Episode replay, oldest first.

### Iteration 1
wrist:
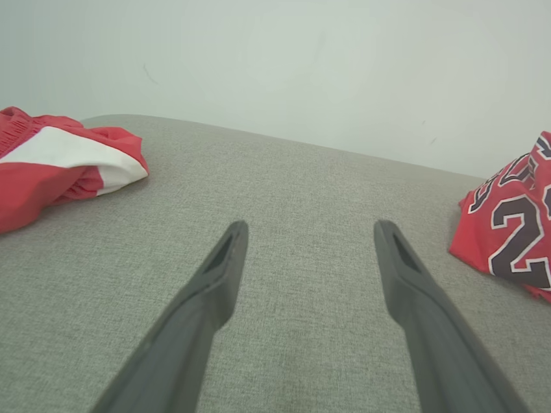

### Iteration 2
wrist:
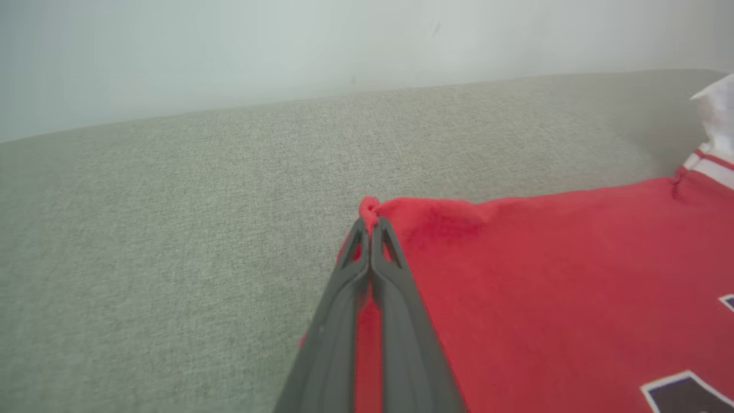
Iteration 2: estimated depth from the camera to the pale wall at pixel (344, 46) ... 14 in
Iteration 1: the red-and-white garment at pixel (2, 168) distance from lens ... 9 in
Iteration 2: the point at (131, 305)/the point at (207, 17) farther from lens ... the point at (207, 17)
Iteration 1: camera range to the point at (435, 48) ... 21 in
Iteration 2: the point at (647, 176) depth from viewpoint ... 8 in
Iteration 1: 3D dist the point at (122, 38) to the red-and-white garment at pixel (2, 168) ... 19 in
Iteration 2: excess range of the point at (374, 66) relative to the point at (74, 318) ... 11 in
